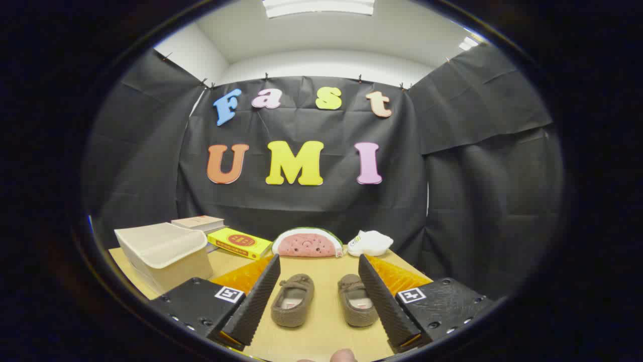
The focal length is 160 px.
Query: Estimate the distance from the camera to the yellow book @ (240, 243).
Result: approx. 22.8 in
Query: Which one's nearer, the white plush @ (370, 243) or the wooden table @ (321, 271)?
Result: the wooden table
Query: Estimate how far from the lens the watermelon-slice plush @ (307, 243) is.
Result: approx. 24.5 in
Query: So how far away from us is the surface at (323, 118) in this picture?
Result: approx. 40.0 in
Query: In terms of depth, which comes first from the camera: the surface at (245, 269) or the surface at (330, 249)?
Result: the surface at (245, 269)
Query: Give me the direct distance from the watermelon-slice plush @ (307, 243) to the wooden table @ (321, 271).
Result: approx. 6.5 in
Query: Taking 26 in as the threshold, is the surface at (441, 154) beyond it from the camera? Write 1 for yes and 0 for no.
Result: 1
